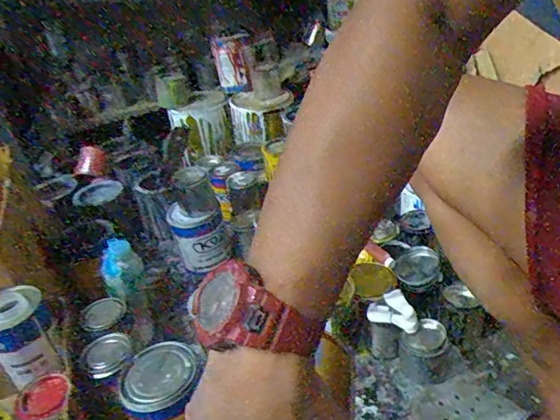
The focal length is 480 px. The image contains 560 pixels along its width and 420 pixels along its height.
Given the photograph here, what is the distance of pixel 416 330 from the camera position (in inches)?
27.42

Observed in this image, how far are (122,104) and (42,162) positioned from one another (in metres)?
0.213

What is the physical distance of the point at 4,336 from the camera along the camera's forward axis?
638mm

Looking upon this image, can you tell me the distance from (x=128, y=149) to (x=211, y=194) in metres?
0.394

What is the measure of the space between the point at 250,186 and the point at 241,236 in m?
0.114

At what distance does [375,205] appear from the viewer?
11.99 inches

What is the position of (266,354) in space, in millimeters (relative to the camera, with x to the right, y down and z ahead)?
(-8, 83, 274)

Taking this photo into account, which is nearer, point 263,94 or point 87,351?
point 87,351

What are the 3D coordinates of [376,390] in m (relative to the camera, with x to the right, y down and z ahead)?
(0.145, 0.269, 0.702)

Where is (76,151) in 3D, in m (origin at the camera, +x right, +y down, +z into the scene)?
(-0.462, -0.133, 1.127)

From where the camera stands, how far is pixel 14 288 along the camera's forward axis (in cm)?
67.5

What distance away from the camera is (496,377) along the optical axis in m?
0.697

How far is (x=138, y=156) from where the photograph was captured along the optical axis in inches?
49.39

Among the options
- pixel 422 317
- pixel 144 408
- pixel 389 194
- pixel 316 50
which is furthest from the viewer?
pixel 316 50

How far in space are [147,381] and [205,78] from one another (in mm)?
1014

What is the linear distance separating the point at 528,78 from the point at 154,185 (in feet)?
2.627

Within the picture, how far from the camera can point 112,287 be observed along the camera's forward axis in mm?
759

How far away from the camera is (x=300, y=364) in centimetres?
28.0

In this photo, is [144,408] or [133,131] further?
[133,131]

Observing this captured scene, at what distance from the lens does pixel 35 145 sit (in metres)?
1.019

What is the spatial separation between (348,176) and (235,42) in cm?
103.7

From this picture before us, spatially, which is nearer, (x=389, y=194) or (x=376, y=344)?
(x=389, y=194)

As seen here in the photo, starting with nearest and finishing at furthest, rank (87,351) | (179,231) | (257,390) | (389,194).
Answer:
(257,390), (389,194), (87,351), (179,231)
